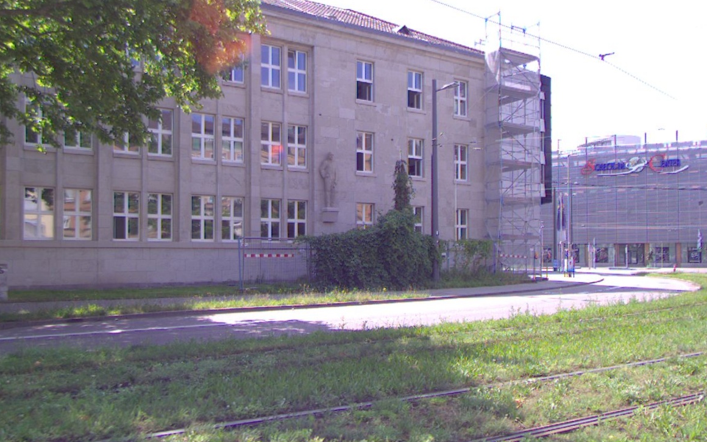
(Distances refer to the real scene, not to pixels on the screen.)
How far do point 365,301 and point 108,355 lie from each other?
11.6m

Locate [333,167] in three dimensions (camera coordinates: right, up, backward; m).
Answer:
(-0.98, 2.51, -29.52)

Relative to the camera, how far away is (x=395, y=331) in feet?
35.2

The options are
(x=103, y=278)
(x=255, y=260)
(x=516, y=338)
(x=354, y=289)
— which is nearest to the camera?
(x=516, y=338)

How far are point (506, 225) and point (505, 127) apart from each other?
211 inches

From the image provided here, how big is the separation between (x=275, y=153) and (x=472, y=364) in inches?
1091

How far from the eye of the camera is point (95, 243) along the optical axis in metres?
23.4

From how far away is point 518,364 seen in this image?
24.3ft

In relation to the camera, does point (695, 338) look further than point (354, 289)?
No

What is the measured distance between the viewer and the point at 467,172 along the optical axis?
1367 inches

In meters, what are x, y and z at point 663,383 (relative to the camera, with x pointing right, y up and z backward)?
(3.25, -1.64, -6.40)

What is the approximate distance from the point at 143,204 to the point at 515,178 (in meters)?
20.5

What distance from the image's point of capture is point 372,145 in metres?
31.1

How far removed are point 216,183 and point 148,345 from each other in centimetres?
1859

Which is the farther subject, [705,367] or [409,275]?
[409,275]

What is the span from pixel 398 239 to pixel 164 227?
530 inches

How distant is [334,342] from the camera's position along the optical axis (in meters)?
9.03

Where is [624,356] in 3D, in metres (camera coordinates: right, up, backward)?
(3.73, -1.80, -8.42)

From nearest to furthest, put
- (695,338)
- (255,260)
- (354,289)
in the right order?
(695,338), (354,289), (255,260)

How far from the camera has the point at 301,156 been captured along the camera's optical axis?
1226 inches

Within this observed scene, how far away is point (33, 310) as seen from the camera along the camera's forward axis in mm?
13648

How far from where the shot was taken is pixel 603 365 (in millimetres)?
7355

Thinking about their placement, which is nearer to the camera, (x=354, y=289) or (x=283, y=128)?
(x=354, y=289)
